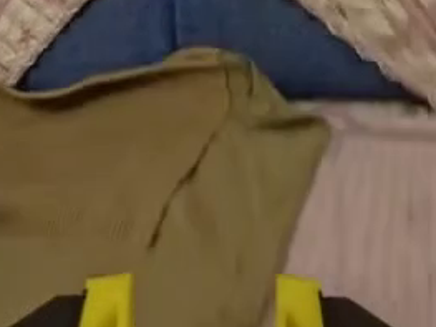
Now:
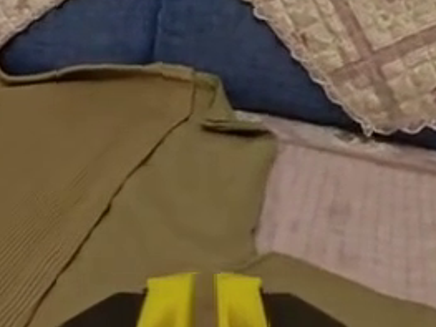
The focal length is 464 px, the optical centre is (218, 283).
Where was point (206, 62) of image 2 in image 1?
[234, 49]
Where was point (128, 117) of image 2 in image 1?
[161, 137]
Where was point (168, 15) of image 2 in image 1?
[184, 13]
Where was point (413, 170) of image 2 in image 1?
out of view
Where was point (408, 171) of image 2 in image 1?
out of view
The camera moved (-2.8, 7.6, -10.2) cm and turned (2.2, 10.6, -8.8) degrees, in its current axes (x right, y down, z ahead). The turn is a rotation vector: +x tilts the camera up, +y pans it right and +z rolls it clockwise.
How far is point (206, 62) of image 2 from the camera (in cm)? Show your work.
In image 1: (234, 49)
Lens distortion: too large to triangulate
Depth ≈ 90.3 cm
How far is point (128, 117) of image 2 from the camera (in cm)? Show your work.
In image 1: (161, 137)
Lens distortion: too large to triangulate
Depth ≈ 85.2 cm
